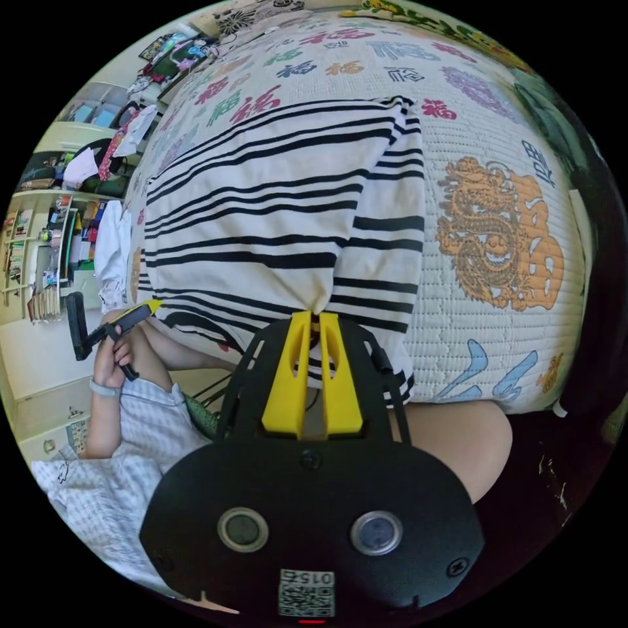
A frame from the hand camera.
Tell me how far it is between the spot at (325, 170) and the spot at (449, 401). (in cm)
The direct distance between the spot at (325, 170) and the spot at (449, 401) works out to 26.7cm.
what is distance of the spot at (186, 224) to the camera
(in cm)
From where the picture was taken, the spot at (186, 224) is about 23.9cm away.
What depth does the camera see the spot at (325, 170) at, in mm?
Along the camera's viewing axis, the spot at (325, 170) is 154mm out.
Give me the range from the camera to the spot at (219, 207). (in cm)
The camera sees the spot at (219, 207) at a depth of 20.8cm.
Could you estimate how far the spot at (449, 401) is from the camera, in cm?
Seen from the camera, the spot at (449, 401) lies at a depth of 14.1cm.
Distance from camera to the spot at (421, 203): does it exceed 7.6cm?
Yep.
